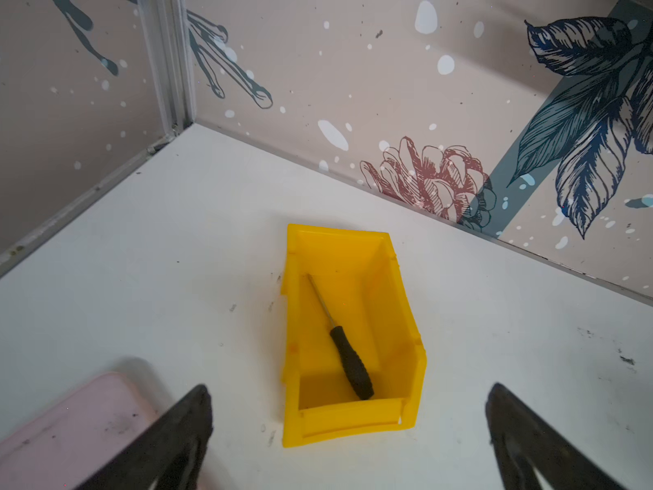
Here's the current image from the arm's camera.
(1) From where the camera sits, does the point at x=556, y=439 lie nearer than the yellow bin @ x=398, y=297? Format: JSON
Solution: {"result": true}
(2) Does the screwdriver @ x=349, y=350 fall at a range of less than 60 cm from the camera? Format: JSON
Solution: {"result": true}
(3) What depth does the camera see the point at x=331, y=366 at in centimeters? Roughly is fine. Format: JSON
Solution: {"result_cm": 29}
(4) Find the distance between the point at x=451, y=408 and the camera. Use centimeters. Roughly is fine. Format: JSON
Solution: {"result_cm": 30}
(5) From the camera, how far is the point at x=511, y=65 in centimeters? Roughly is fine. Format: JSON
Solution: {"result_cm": 35}
